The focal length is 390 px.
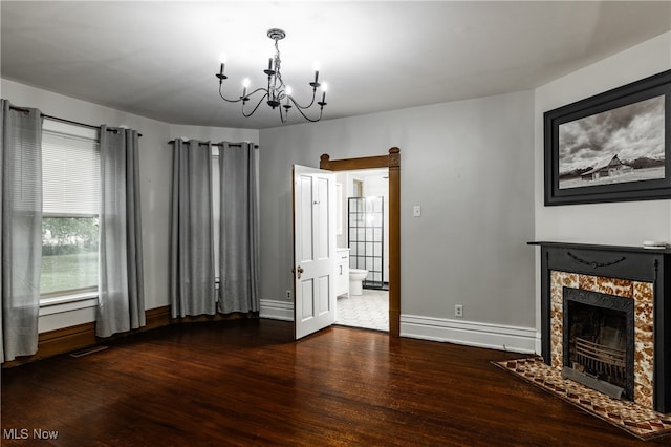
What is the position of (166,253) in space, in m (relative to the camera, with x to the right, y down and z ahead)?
(-2.36, 0.42, 5.42)

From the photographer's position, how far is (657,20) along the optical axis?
8.95 ft

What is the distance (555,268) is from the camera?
3686 mm

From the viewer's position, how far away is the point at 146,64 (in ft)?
11.2

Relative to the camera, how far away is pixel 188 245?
212 inches

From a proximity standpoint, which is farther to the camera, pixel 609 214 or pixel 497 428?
pixel 609 214

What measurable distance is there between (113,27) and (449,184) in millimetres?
3543

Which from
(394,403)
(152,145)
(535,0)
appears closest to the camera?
(535,0)

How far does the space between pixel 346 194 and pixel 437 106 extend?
165 inches

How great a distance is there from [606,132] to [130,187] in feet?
16.6

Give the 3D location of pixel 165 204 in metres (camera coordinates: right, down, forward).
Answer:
(-2.37, -0.27, 5.41)

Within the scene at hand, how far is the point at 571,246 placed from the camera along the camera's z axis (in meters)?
3.47

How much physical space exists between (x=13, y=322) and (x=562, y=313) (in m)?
5.16

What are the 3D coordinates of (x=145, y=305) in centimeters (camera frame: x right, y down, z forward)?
(-251, 109, 513)

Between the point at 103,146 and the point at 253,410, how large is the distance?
3516 mm

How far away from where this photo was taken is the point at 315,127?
5449 millimetres

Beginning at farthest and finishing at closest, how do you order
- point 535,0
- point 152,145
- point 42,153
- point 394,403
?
1. point 152,145
2. point 42,153
3. point 394,403
4. point 535,0

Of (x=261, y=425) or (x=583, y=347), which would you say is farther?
(x=583, y=347)

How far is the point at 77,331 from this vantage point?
4344 millimetres

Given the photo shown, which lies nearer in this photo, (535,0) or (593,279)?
(535,0)

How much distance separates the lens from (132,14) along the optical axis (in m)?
2.59

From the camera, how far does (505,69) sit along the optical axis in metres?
3.59

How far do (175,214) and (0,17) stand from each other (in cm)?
301
